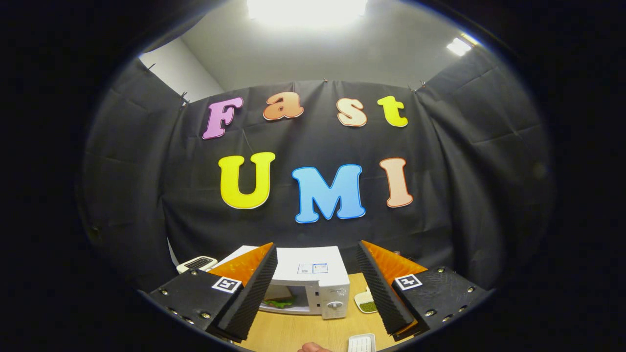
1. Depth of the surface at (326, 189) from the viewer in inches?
30.4 inches.
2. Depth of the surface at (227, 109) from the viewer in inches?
31.0 inches.
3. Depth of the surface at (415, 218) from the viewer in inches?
28.6 inches.
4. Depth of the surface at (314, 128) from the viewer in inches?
31.5 inches.
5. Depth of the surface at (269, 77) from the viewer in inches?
65.4 inches.
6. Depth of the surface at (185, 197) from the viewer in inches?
26.7 inches.
